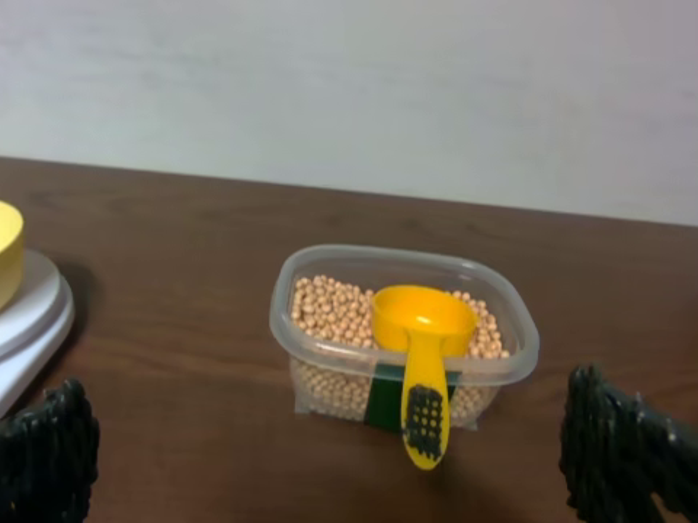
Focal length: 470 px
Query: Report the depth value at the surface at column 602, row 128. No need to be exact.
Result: 59 centimeters.
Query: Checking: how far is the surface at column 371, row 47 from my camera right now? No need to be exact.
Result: 53 centimeters.
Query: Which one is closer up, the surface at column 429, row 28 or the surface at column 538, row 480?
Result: The surface at column 538, row 480.
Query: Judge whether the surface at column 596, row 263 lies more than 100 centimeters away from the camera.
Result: Nope.
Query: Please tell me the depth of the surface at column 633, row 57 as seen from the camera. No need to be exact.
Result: 55 centimeters.
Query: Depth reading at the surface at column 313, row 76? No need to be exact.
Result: 54 centimeters.
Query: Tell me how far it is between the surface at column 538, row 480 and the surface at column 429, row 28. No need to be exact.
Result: 46 centimeters.
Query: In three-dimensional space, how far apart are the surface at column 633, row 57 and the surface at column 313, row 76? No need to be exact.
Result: 36 centimeters.
